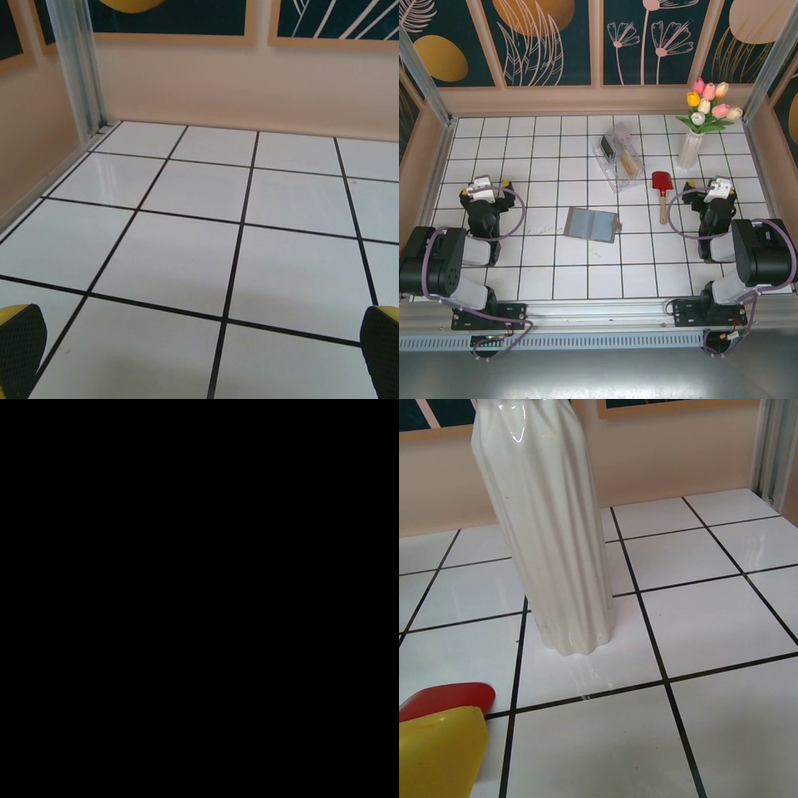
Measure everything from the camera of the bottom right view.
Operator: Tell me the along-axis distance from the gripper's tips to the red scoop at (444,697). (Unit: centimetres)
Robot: 9.0 cm
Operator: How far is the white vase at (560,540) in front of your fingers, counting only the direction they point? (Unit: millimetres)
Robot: 109 mm
